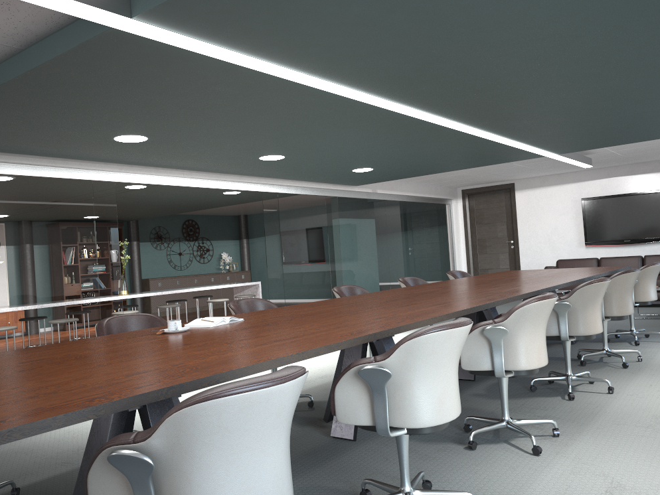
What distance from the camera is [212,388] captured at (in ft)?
4.17

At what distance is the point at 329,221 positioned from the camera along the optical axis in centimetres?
829

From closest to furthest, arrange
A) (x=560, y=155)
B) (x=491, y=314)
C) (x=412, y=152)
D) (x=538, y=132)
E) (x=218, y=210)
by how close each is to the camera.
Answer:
(x=491, y=314) → (x=538, y=132) → (x=412, y=152) → (x=560, y=155) → (x=218, y=210)

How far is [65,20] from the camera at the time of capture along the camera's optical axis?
2.72 meters

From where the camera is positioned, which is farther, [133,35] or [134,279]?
[134,279]

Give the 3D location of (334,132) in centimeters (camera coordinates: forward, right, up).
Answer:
(481, 4, 94)

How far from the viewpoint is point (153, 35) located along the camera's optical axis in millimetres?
2517

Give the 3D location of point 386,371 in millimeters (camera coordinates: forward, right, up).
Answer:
(2033, 194, -427)

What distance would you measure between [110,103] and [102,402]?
8.45ft

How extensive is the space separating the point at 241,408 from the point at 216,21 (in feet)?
5.83

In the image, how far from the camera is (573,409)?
11.7 ft

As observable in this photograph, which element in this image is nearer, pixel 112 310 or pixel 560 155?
pixel 112 310

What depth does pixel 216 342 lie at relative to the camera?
2.36 meters

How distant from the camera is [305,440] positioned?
330 centimetres

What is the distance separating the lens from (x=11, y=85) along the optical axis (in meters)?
3.08

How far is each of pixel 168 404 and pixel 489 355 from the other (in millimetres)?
1586

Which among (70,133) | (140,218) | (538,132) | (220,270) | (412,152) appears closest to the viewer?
(70,133)

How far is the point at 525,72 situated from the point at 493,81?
211 mm

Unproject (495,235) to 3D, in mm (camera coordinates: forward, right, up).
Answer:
(11062, 3106, 218)

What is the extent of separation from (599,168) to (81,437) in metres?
8.99

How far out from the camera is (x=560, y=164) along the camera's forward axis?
9.04 metres

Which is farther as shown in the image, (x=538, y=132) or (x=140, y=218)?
(x=140, y=218)

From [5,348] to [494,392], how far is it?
3.83 meters
